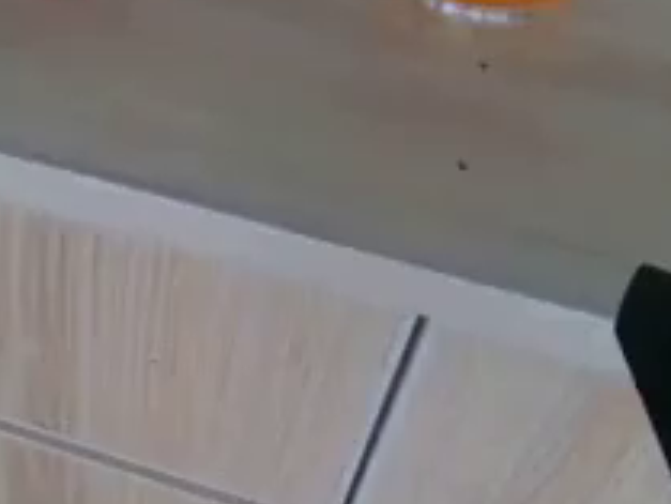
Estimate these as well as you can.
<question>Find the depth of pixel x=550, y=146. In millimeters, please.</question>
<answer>349 mm</answer>
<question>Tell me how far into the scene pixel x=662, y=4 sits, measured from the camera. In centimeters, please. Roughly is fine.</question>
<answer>41 cm</answer>
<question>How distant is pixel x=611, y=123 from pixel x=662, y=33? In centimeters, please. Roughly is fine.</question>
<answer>5 cm</answer>
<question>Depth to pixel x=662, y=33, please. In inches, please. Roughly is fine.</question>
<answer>16 in</answer>
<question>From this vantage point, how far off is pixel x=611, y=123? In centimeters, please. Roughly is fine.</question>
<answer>36 cm</answer>
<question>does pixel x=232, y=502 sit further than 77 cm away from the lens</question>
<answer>Nope</answer>
